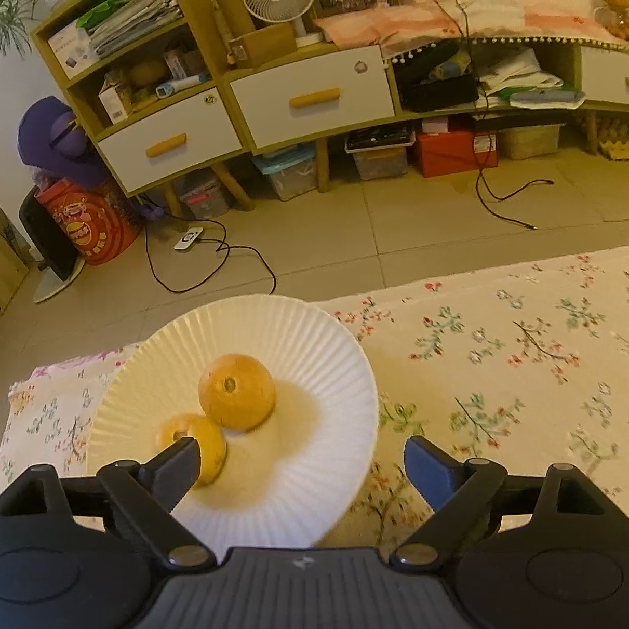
In camera terms, the target is the large round orange-brown fruit at pixel (237, 392): what left/right, up/down and forward/back move should the plate at pixel (289, 479) make to get there? In millimetres, please. left 33 mm / up 52 mm / forward 14 mm
Looking at the gripper camera image, is the large round orange-brown fruit at pixel (237, 392) narrower than 100 mm? (Y/N) Y
